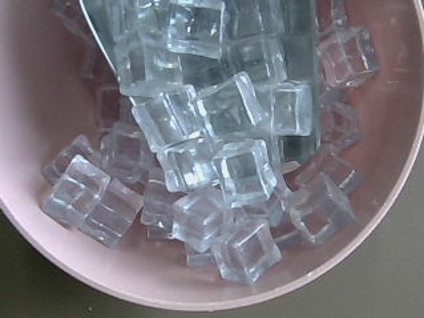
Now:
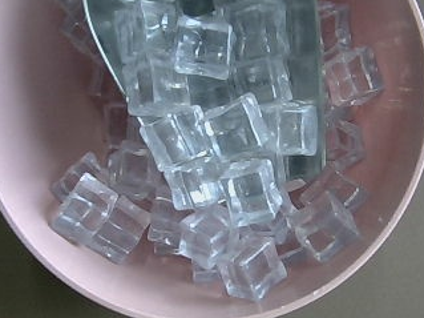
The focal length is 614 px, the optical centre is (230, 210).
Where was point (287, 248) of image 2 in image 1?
[282, 231]
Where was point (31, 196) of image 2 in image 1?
[21, 178]
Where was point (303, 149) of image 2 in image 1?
[298, 130]
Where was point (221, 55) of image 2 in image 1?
[214, 32]
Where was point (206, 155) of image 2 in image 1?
[199, 135]
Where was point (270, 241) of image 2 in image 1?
[264, 223]
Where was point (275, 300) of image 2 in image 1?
[269, 282]
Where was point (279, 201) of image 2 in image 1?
[274, 182]
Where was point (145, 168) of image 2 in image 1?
[138, 150]
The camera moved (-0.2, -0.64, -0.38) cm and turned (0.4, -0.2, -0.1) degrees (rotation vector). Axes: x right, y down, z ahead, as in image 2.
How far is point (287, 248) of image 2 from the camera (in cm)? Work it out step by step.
In image 1: (282, 231)
Lens distortion: small
With the camera's turn undone = (282, 231) rotated by (-0.4, 0.2, 0.1) degrees = (284, 235)
Disparity in y = 235 - 248 = -13 px
Pixels from centre = 235 - 210 = 25 px
Depth = (focal length * move down - pixels from centre * move ahead) / disparity = (614 * (-0.64) - 25 * (-0.38)) / (-13) = (-392.96 - (-9.5)) / (-13) = -383.46 / (-13) = 29.5 cm
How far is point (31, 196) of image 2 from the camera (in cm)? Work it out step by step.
In image 1: (21, 178)
Lens distortion: small
With the camera's turn undone = (21, 178) rotated by (-0.4, 0.2, 0.1) degrees = (24, 182)
Disparity in y = 182 - 196 = -14 px
Pixels from centre = 182 - 210 = -28 px
Depth = (focal length * move down - pixels from centre * move ahead) / disparity = (614 * (-0.64) - (-28) * (-0.38)) / (-14) = (-392.96 - 10.64) / (-14) = -403.6 / (-14) = 28.8 cm
